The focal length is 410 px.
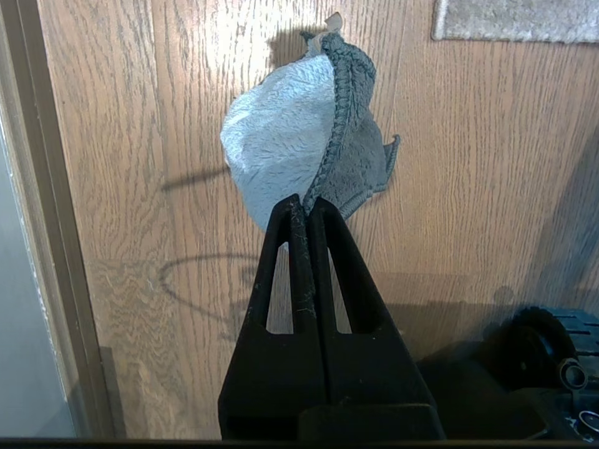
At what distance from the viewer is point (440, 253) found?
1.723 ft

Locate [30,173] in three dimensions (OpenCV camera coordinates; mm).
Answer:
(-276, -53, 397)

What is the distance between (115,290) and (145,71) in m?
0.28

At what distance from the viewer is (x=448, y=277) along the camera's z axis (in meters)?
0.54

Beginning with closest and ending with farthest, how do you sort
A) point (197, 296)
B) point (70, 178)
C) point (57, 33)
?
point (57, 33) → point (70, 178) → point (197, 296)

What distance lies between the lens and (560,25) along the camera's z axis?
419mm

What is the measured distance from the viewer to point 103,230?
0.49m

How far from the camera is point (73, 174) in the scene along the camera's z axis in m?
0.46

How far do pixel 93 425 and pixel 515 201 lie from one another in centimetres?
64.0

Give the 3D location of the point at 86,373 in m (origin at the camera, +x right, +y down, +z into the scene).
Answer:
(-0.293, 0.205, 0.532)

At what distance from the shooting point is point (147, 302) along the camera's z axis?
0.54m

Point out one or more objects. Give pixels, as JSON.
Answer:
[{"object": "cloth", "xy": [299, 131]}]

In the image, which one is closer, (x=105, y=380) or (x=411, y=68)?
(x=411, y=68)

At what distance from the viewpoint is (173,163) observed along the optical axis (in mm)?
465

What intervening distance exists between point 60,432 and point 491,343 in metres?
0.59

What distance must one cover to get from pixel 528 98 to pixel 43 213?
53.5 cm

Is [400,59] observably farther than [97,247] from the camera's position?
No

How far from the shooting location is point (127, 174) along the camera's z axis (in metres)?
0.47
